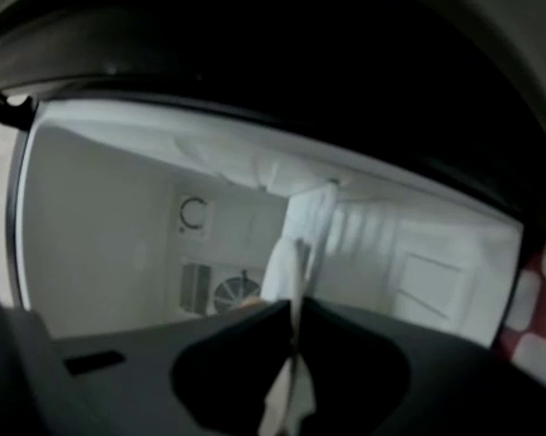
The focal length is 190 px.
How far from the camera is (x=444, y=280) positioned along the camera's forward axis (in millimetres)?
181

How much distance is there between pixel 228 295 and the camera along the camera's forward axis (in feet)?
0.922

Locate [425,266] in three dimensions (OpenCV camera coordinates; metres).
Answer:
(0.216, 0.073, 0.218)

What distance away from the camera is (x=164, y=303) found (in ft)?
0.934

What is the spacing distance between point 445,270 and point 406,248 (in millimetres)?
85

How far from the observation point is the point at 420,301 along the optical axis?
0.214 meters

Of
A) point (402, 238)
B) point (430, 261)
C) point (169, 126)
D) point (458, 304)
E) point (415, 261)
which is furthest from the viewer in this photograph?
point (402, 238)

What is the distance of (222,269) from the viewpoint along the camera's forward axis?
28.5 cm

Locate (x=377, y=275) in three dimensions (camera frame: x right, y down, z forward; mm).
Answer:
(184, 105, 302)

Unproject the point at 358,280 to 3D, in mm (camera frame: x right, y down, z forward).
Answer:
(148, 111, 304)

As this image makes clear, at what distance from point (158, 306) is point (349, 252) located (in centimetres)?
32.4

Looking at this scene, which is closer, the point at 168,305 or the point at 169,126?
the point at 169,126

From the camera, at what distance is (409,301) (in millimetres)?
236

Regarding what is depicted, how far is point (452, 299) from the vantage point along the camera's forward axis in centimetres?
16.3

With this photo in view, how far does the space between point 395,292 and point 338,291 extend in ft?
0.322

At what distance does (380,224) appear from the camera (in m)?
0.295

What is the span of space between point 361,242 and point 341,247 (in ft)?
0.121

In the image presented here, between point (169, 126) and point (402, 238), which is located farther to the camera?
point (402, 238)

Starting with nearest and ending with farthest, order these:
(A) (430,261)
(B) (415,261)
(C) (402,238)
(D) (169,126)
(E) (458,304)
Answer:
(D) (169,126), (E) (458,304), (A) (430,261), (B) (415,261), (C) (402,238)

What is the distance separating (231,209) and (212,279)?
0.366ft

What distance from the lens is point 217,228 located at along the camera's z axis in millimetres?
281

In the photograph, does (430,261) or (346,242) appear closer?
(430,261)

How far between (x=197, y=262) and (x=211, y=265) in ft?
0.072
